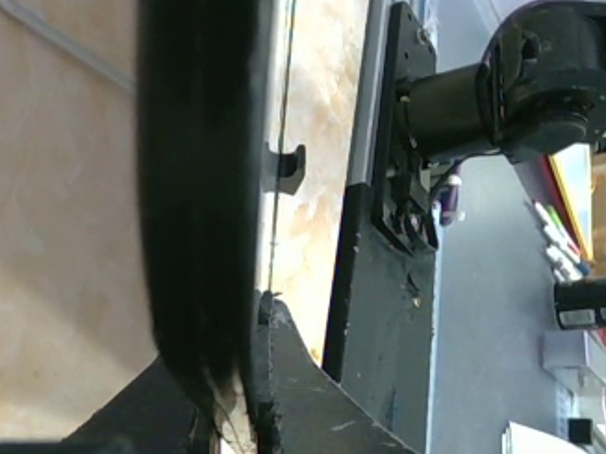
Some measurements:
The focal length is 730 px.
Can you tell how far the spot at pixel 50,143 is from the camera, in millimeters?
~254 millimeters
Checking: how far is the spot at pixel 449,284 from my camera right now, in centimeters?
~58.3 centimeters
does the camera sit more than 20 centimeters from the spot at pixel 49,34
Yes
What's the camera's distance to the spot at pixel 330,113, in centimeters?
~45.6 centimeters
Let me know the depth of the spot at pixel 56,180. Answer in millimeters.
~255 millimeters
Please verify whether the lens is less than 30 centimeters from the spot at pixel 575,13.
No
